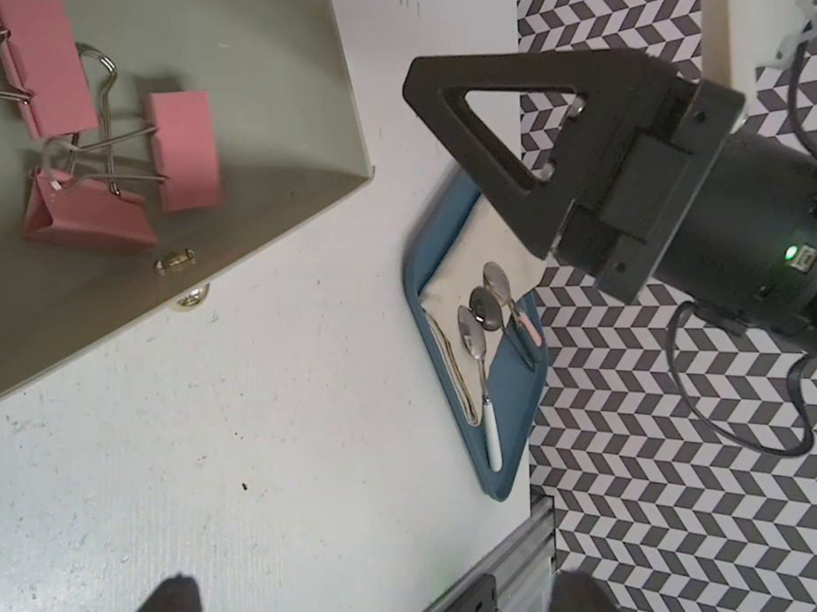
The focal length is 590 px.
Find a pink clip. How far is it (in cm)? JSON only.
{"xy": [38, 49], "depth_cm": 23.6}
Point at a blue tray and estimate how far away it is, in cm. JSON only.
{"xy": [513, 383], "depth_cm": 69.2}
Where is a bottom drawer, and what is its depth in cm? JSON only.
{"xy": [264, 71], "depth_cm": 30.2}
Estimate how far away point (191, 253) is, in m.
0.258
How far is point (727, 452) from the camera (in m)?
0.692
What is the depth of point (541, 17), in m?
0.802
